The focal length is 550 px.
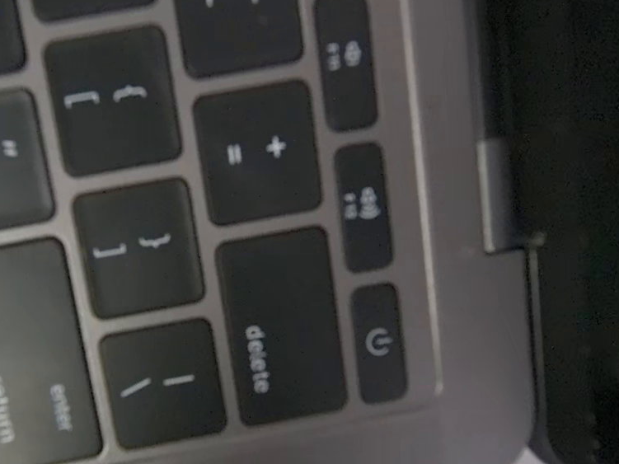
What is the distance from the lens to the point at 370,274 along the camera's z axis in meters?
0.087

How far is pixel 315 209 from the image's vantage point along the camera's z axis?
83mm

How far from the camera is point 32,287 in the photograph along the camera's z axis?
0.074m

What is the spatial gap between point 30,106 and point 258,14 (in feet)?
0.107

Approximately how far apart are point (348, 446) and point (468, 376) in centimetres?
2.2

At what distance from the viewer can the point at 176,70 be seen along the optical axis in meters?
0.075

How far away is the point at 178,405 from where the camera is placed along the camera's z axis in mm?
83

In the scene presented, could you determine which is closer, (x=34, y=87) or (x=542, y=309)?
(x=34, y=87)

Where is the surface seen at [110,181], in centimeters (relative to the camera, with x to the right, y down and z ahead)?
(-2.8, -0.6, 7.5)

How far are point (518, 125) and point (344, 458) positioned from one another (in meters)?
0.055

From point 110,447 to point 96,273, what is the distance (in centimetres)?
2.7

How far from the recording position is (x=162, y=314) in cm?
8.0

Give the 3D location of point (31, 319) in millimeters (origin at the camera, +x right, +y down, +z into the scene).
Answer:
(-40, 12, 74)

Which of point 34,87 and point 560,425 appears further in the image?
point 560,425

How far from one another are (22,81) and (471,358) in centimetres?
7.7

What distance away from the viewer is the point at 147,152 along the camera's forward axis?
7.5 centimetres

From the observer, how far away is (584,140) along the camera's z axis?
86 millimetres

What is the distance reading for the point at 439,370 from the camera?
9.2 cm

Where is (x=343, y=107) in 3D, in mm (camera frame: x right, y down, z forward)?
(4, -16, 82)

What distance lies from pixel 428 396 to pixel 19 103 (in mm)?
74
